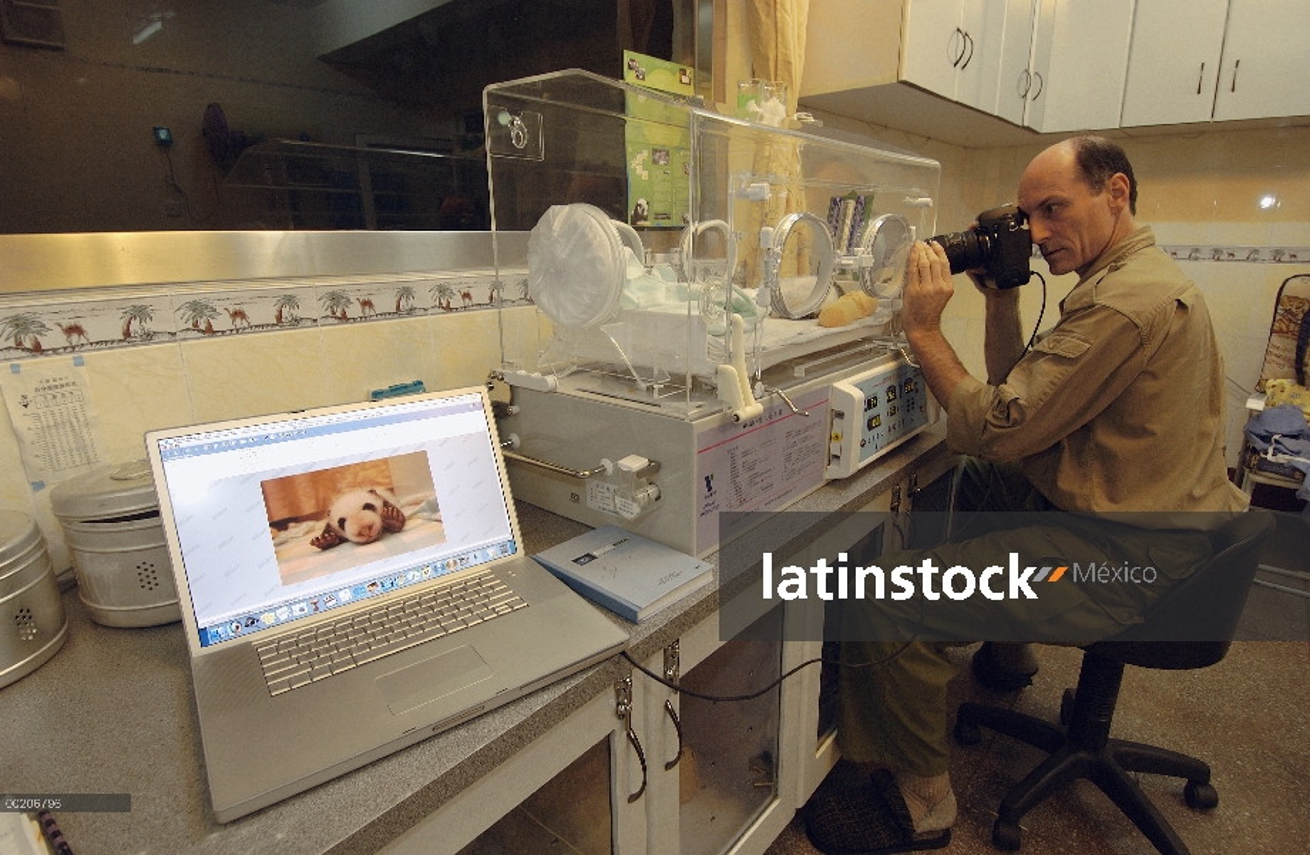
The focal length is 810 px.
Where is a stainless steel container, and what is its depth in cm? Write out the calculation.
Location: (118, 546)
Edges: (96, 470), (143, 626)
Span in the image = √((143 − 96)² + (626 − 470)²) = 163 px
Physical span ≈ 17.0 cm
Depth = focal length × physical span ÷ span in the image = 810 × 17.0 ÷ 163 = 84.5 cm
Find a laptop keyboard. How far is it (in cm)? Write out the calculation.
Location: (383, 630)
Edges: (264, 670), (511, 590)
Span in the image = √((511 − 264)² + (670 − 590)²) = 260 px
Physical span ≈ 26.1 cm
Depth = focal length × physical span ÷ span in the image = 810 × 26.1 ÷ 260 = 81.3 cm
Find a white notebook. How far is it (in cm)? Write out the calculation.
Location: (625, 570)
Edges: (534, 556), (708, 583)
Span in the image = √((708 − 534)² + (583 − 556)²) = 176 px
Physical span ≈ 20.3 cm
Depth = focal length × physical span ÷ span in the image = 810 × 20.3 ÷ 176 = 93.4 cm
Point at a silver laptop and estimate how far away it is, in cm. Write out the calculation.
Location: (352, 589)
Edges: (185, 610), (536, 563)
Span in the image = √((536 − 185)² + (610 − 563)²) = 354 px
Physical span ≈ 35.5 cm
Depth = focal length × physical span ÷ span in the image = 810 × 35.5 ÷ 354 = 81.2 cm
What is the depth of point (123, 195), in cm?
94.4
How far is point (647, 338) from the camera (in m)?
1.068
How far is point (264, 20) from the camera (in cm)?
104.0
